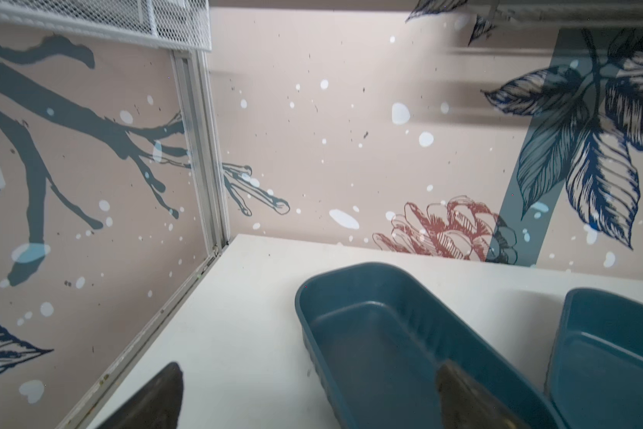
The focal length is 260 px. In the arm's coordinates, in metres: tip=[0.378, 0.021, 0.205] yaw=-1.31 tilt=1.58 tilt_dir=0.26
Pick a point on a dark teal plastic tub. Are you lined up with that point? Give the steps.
Dark teal plastic tub: pixel (383, 332)
Where the gripper would land if it went straight down: below the image
Offset right in the image ≈ 0.106 m
Offset up in the image ≈ 0.187 m
Image right, in the arm's axes = (cos(yaw), sin(yaw)) = (cos(-1.31), sin(-1.31)) = (0.258, -0.966)
Image up, in the arm's axes = (-sin(yaw), cos(yaw)) = (0.966, 0.258)
Move = offset right · image right + offset up · image up = 0.106 · (0.258, -0.966) + 0.187 · (0.966, 0.258) = (0.208, -0.054) m
New position = tip + move = (0.378, 0.021) + (0.208, -0.054) = (0.586, -0.033) m
Length of the move = √(0.208² + (-0.054)²) = 0.215 m
Lined up (within 0.02 m)? 0.215 ≥ 0.02, so no
